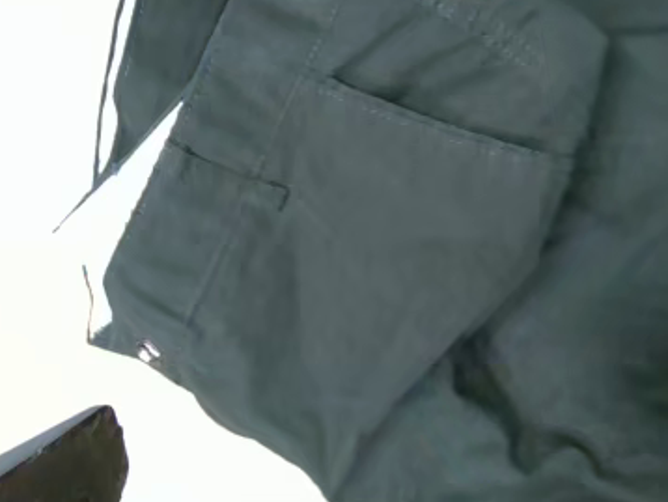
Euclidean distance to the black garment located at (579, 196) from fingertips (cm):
23.3
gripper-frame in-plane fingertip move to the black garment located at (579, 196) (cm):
right: 8.1; down: 5.1
